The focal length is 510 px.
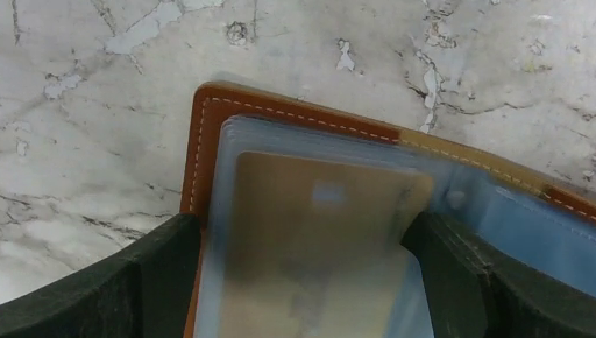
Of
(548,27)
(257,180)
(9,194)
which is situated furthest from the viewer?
(9,194)

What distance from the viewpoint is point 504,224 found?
0.138 meters

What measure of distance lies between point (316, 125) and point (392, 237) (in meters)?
0.040

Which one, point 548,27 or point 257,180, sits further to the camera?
point 257,180

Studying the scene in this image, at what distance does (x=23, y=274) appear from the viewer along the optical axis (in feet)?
0.648

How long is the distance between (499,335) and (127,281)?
0.069 meters

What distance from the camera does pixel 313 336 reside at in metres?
0.167

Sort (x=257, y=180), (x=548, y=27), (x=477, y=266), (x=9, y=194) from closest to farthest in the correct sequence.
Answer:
(x=477, y=266)
(x=548, y=27)
(x=257, y=180)
(x=9, y=194)

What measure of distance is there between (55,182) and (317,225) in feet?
0.298

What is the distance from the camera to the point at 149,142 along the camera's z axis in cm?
15.9

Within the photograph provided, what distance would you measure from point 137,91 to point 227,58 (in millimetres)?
30

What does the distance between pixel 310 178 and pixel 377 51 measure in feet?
0.129

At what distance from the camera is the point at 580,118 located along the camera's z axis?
12.9 cm

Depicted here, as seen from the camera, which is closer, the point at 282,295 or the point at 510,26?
the point at 510,26

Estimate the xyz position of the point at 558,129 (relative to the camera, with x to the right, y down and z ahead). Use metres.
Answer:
(0.071, -0.011, 0.132)

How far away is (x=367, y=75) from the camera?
5.33 inches

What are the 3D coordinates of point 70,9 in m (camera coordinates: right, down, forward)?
(-0.063, -0.044, 0.144)

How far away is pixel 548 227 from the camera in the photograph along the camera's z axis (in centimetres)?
13.1

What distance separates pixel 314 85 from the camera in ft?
0.459

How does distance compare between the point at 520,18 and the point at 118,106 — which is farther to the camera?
the point at 118,106

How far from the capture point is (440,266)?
0.410ft

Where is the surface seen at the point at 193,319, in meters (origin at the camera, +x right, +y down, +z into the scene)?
(-0.034, 0.050, 0.170)

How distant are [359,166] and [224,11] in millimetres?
55
